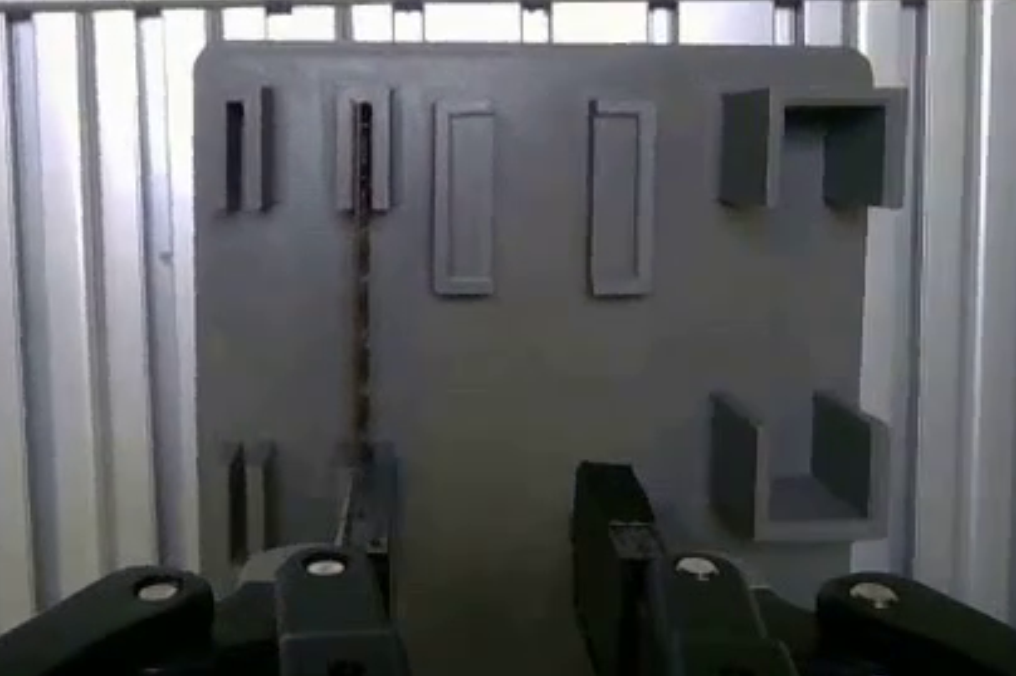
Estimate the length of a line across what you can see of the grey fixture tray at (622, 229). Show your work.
Physical span ≈ 20.5 cm
Edges: (197, 384), (856, 384)
Span in the image = 856 − 197 = 659 px
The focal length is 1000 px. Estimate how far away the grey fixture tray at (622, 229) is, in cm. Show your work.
Distance from the camera = focal length × physical span / span in the image = 1000 × 20.5 / 659 = 31.1 cm
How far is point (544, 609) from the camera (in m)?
0.315
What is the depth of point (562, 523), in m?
0.311
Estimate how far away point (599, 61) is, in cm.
29.9
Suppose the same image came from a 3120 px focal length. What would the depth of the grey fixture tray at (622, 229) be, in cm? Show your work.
Distance from the camera = focal length × physical span / span in the image = 3120 × 20.5 / 659 = 97.1 cm
